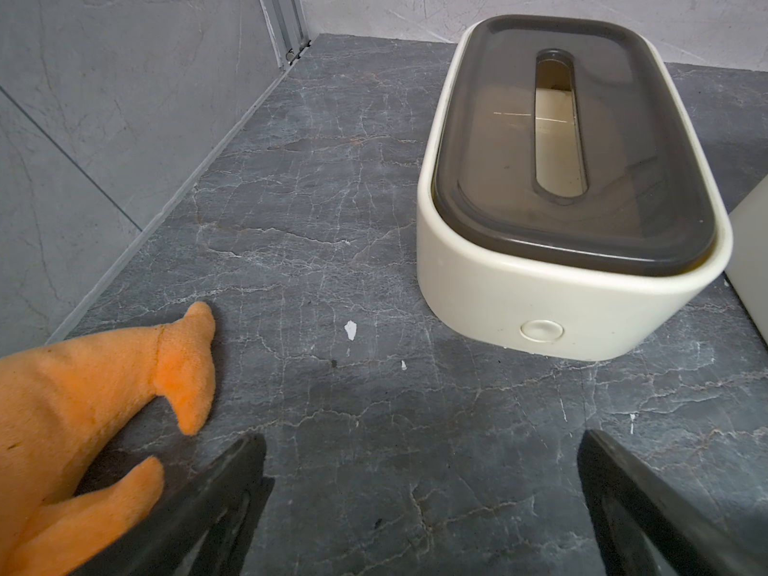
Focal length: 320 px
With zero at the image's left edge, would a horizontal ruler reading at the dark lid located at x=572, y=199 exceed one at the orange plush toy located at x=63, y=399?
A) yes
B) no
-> A)
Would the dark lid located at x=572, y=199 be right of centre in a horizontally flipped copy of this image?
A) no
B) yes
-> A)
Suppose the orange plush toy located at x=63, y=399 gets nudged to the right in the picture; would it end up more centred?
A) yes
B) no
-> A)
